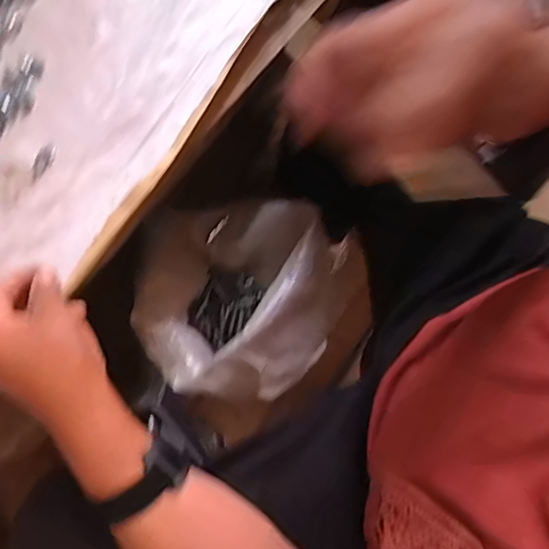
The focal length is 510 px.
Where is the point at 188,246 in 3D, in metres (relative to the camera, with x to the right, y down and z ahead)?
(-0.118, -0.038, 0.700)

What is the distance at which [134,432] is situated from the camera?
34.5 cm

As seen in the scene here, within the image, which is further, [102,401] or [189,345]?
[189,345]

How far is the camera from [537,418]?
282mm

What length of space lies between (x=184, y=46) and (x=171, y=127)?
9.3cm

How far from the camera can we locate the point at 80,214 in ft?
1.582

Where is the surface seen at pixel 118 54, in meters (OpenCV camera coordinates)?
(-0.161, -0.228, 0.533)

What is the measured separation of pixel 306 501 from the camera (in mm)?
444

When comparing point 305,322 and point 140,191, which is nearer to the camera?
point 140,191

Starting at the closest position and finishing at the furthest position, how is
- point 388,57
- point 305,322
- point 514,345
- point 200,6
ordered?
point 388,57
point 514,345
point 200,6
point 305,322

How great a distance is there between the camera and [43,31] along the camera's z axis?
0.535 meters

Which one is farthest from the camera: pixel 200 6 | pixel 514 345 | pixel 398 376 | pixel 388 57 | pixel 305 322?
pixel 305 322

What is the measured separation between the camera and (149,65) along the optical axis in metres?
0.526

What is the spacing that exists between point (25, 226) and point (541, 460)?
0.446 meters

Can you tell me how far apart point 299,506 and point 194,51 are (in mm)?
447

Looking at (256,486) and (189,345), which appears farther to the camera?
(189,345)

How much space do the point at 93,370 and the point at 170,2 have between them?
1.310ft

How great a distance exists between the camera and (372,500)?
33.5 cm

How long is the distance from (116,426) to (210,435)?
54.2 centimetres

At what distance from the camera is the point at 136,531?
0.335 meters

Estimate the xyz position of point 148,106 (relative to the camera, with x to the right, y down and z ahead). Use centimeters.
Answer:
(-12.5, -16.6, 50.9)

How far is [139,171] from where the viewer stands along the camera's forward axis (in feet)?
1.623

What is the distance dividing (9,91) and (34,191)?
0.368 feet
